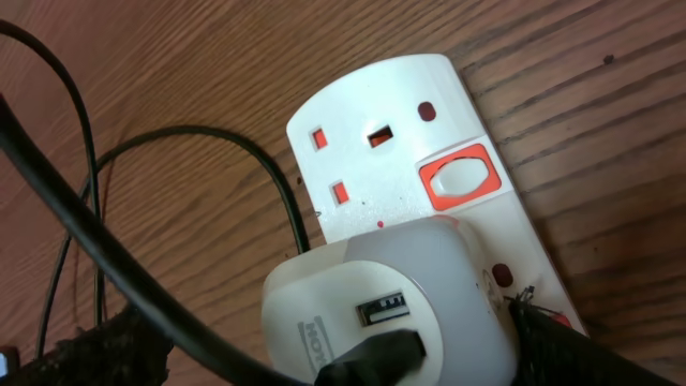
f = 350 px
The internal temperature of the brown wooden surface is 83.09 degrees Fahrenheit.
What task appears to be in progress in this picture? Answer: A black USB plug is being inserted into or removed from a white charging adapter.
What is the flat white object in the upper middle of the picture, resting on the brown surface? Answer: A power strip
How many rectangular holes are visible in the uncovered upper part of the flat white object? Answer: Three
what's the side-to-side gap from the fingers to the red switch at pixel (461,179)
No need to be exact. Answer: Roughly 4 cm to the right.
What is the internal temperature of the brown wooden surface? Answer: 83.09 degrees Fahrenheit
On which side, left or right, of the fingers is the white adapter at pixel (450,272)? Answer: For the white adapter at pixel (450,272), it's right.
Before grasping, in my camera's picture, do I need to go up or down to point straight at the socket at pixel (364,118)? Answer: Head up to aim at the socket at pixel (364,118).
